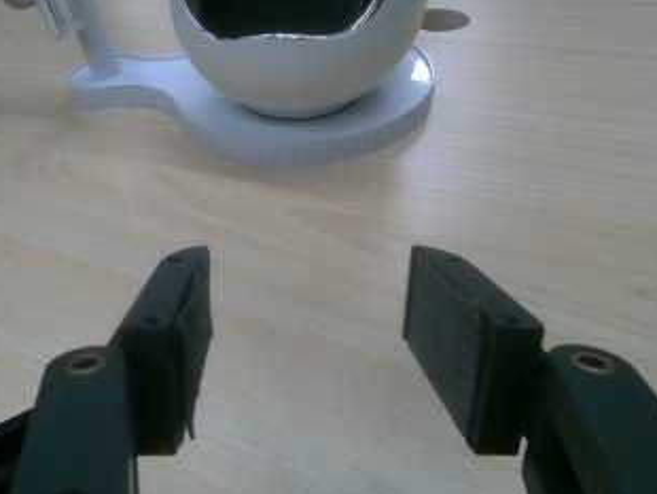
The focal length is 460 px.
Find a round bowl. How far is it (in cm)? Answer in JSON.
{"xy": [293, 54], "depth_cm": 20.9}
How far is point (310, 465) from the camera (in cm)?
14.5
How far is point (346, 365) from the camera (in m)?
0.17
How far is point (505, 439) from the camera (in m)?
0.07
